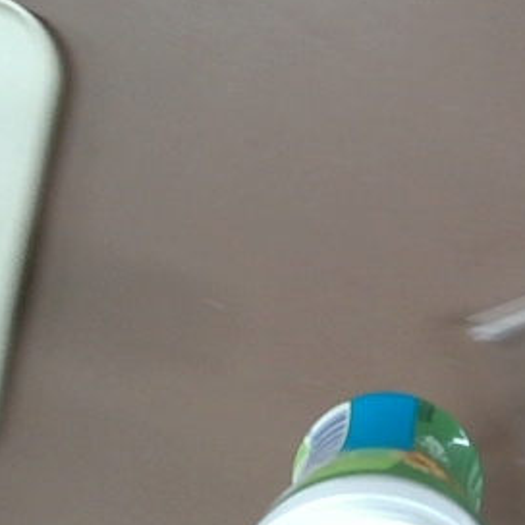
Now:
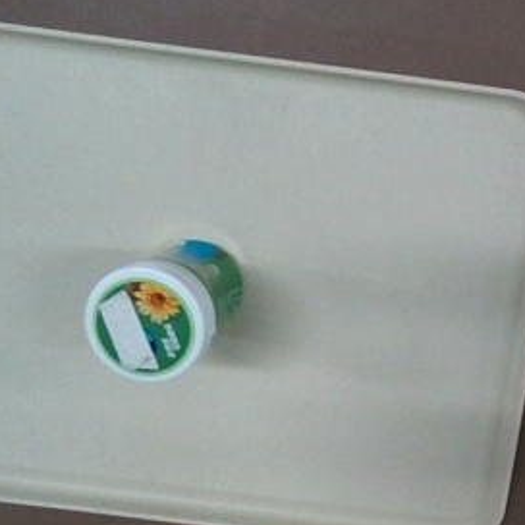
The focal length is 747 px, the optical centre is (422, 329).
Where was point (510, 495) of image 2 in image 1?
[7, 415]
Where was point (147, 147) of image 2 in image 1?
out of view
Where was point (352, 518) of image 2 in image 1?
out of view
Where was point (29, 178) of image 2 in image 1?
out of view
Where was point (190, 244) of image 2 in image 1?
out of view
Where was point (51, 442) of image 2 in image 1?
out of view
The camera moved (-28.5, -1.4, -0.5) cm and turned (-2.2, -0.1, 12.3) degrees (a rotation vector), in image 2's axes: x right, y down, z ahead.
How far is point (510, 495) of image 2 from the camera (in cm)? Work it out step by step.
Match in image 1: (7, 415)
Lens distortion: small
With the camera's turn undone = (7, 415) rotated by (2.2, 0.1, -12.3) degrees = (36, 472)
Shift in x = 36 - 510 = -474 px
Pixels from centre = 36 - 422 = -386 px
Depth = (focal length * move right - pixels from centre * move ahead) / shift = (747 * (-28.5) - (-386) * (-0.5)) / (-474) = (-21289.5 - 193) / (-474) = -21482.5 / (-474) = 45.3 cm
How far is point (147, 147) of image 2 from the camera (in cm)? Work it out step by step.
Match in image 1: out of view, so can't triangulate
Depth ~ 39.0 cm
